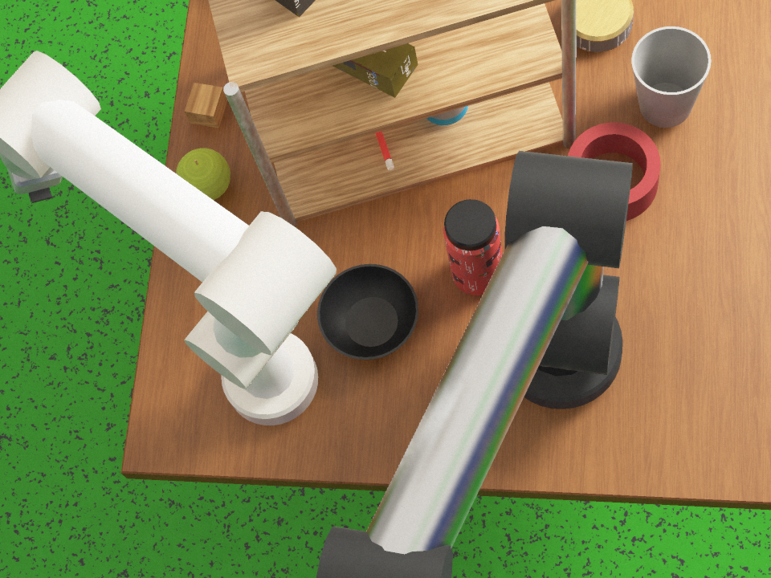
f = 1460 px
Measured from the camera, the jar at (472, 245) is 1.6 m away.
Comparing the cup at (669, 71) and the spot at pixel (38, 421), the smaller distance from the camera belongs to the cup at (669, 71).
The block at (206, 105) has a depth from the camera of 1.8 m.
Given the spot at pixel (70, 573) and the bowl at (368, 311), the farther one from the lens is the spot at pixel (70, 573).
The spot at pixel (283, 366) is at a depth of 1.6 m.
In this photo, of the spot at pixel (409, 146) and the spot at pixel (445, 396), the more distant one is the spot at pixel (409, 146).
